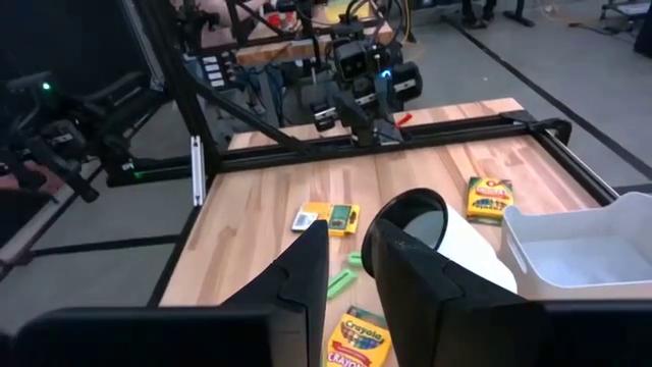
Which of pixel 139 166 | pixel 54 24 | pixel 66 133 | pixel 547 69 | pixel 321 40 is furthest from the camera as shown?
pixel 547 69

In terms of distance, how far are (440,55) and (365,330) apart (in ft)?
11.670

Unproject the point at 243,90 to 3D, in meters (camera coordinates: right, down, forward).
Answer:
(-0.455, -0.511, 1.871)

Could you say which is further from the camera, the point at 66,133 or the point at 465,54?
the point at 465,54

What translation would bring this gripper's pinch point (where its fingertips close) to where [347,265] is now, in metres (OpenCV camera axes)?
(0.026, 0.114, 0.408)

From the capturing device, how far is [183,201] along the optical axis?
83.39 inches

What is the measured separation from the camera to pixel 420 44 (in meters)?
3.793

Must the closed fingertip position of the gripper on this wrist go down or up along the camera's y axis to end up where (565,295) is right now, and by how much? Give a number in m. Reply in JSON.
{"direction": "down", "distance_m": 0.107}

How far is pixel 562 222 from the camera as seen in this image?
0.470 metres

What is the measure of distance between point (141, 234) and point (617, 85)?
3.454m

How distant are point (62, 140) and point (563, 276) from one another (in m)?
0.837

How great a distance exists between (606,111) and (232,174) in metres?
2.598

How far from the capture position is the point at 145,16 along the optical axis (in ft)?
1.897

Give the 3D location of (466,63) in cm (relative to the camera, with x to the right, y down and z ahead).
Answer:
(136.2, -112.5, 317.4)

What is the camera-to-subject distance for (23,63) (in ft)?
7.136

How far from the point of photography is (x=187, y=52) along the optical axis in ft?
5.671

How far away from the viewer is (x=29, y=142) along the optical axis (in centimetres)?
56.1

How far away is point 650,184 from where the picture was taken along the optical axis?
5.442 ft

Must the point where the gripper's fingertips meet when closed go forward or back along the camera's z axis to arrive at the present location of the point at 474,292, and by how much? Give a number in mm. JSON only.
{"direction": "back", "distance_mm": 47}

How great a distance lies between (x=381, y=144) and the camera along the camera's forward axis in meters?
0.735

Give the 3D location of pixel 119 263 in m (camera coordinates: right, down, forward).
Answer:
(-1.113, 0.450, 1.786)

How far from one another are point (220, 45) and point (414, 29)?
3.279 meters

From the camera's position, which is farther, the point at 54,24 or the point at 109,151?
the point at 54,24

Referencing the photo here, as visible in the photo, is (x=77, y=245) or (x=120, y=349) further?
(x=77, y=245)

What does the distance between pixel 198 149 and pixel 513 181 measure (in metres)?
0.637

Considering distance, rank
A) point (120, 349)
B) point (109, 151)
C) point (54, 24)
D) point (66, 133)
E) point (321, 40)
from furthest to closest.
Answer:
point (54, 24) → point (321, 40) → point (109, 151) → point (66, 133) → point (120, 349)

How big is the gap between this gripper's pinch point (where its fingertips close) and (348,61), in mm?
440
